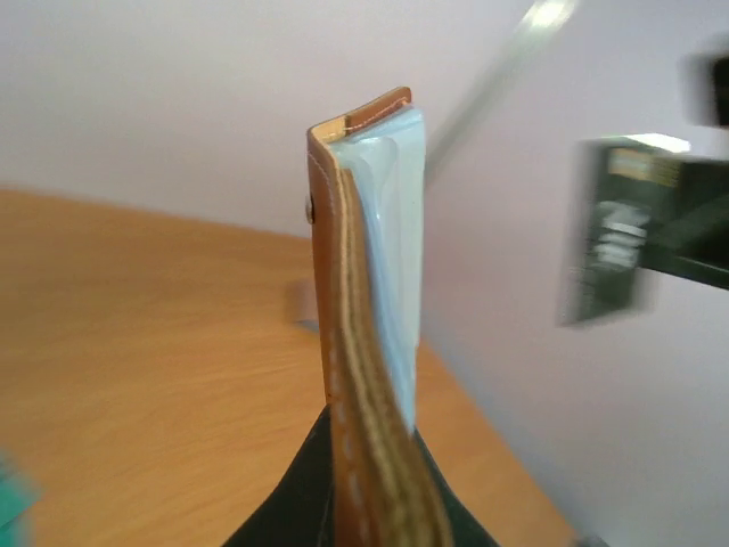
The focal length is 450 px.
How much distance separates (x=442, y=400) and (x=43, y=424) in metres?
0.601

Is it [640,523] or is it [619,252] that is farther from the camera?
[640,523]

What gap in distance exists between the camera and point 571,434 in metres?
0.778

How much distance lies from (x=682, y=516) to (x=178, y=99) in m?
0.962

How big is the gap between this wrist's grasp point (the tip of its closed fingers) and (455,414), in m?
0.746

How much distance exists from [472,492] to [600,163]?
23.28 inches

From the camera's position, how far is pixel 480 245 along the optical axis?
2.964ft

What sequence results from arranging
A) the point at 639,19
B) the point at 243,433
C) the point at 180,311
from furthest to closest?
the point at 639,19
the point at 180,311
the point at 243,433

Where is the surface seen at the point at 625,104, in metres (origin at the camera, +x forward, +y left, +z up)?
(0.764, -0.458, 0.287)

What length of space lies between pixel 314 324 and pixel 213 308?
162 millimetres

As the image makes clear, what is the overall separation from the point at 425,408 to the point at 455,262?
32.5 cm

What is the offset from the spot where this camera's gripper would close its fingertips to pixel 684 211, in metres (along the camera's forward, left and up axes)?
(0.125, -0.161, 0.063)

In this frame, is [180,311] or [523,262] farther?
[523,262]

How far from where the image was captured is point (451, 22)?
0.766 metres

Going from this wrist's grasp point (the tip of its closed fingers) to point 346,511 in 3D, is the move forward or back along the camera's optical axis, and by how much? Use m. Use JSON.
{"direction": "back", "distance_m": 0.036}

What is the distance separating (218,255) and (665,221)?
0.618 m

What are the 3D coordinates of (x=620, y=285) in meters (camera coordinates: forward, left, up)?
(0.209, -0.122, -0.007)

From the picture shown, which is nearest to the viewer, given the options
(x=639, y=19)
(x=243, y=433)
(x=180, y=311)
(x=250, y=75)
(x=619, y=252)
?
(x=619, y=252)

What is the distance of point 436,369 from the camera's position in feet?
2.875

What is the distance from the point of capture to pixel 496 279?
0.878 meters

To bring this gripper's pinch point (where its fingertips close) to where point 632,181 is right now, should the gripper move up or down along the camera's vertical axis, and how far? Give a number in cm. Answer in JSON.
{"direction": "up", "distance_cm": 7.3}

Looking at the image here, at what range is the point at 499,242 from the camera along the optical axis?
0.880m

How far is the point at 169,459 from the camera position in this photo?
41.1cm

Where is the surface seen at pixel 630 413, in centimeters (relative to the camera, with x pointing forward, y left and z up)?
(72.8, -44.4, -23.5)

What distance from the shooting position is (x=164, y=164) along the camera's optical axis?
0.645 m

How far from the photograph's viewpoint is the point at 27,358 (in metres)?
0.400

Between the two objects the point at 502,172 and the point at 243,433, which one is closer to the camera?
the point at 243,433
